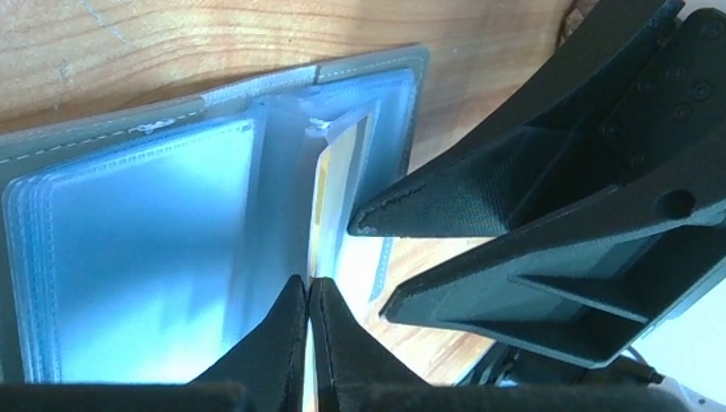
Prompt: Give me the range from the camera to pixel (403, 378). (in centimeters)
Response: 8.2 cm

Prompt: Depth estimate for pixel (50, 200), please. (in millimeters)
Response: 98 mm

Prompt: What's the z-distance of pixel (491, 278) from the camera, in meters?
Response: 0.164 m

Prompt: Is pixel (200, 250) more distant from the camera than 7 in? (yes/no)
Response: no

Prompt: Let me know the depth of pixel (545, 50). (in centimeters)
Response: 30.7 cm

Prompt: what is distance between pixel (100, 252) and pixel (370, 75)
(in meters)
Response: 0.098 m

